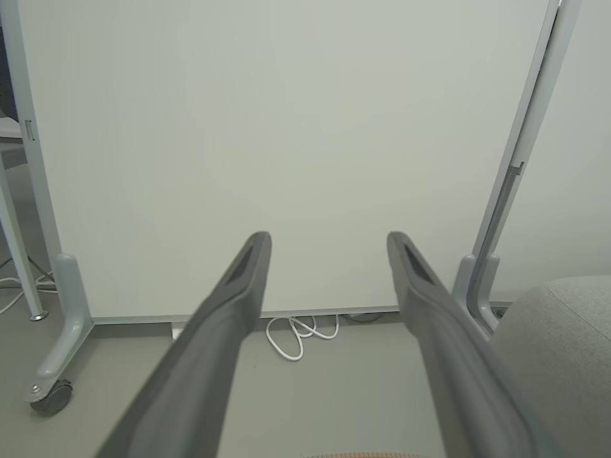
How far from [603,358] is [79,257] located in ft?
3.136

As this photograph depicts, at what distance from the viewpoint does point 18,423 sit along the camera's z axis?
0.613 meters

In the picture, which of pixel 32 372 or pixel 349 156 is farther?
pixel 32 372

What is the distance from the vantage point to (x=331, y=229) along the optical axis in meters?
0.732

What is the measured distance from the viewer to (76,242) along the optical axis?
2.257 ft

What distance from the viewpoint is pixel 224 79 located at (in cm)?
57.9

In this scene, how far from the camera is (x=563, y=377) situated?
16.93 inches

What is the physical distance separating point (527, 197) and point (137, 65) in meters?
0.919

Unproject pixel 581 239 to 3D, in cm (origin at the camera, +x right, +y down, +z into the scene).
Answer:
(82.0, 3.3, 82.6)

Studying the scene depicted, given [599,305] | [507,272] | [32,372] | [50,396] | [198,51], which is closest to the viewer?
[599,305]

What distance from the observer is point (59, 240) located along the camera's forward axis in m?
0.682

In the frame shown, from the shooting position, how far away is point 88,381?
70.6cm

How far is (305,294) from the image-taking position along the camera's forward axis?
80.4cm

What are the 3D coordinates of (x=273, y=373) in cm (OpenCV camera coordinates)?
(-7.2, 33.6, 74.3)

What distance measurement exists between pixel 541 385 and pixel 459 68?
2.014ft

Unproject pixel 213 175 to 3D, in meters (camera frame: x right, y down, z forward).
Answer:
(-0.184, -0.111, 0.653)

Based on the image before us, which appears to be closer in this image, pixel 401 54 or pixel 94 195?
pixel 401 54

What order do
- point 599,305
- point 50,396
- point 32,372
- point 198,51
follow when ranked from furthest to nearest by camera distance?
point 32,372
point 50,396
point 198,51
point 599,305

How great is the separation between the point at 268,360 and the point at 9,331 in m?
0.655

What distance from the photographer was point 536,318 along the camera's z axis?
0.502 metres

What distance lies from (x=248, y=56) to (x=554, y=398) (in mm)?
771

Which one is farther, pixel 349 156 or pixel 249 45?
pixel 349 156

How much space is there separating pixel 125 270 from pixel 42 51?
0.433 m
